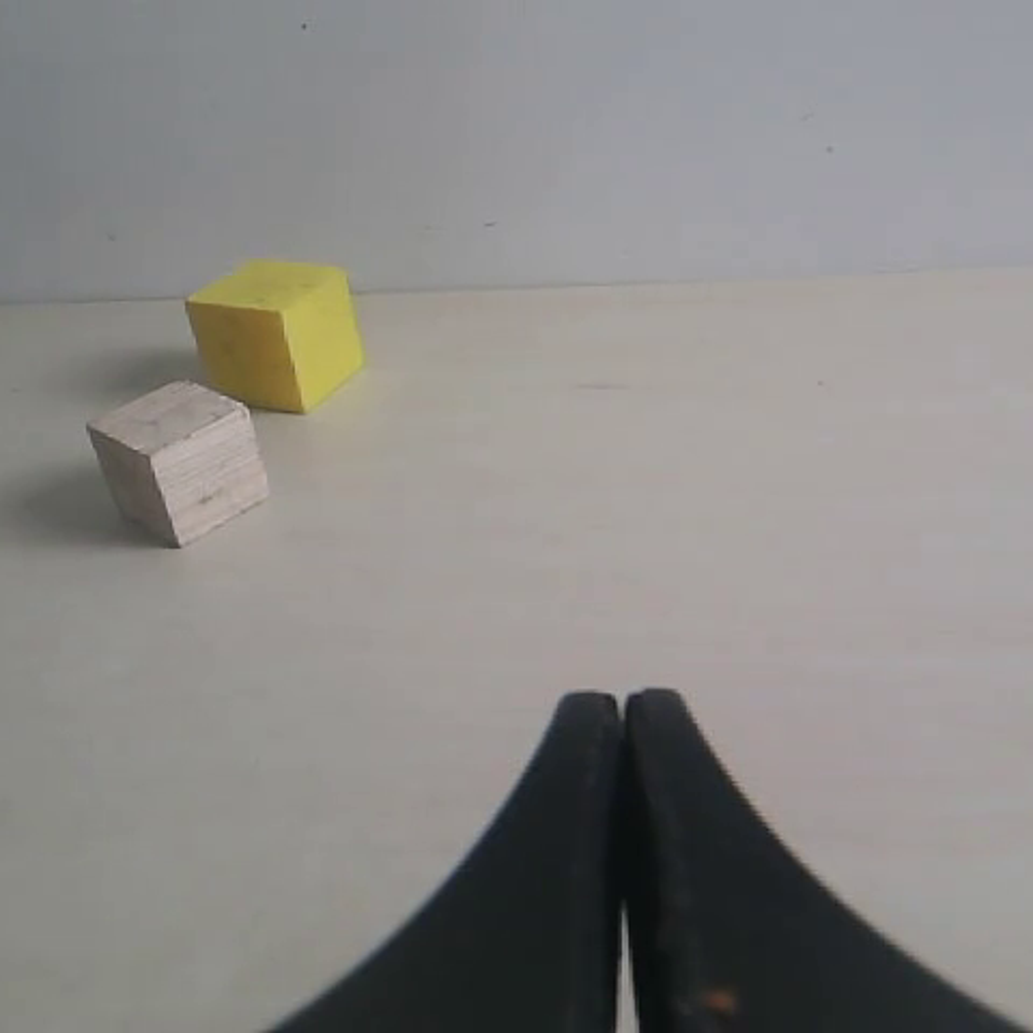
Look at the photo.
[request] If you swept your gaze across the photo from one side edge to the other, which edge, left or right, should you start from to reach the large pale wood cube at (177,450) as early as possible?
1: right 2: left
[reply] 2: left
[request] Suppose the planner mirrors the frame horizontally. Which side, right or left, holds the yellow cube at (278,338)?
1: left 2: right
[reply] 2: right
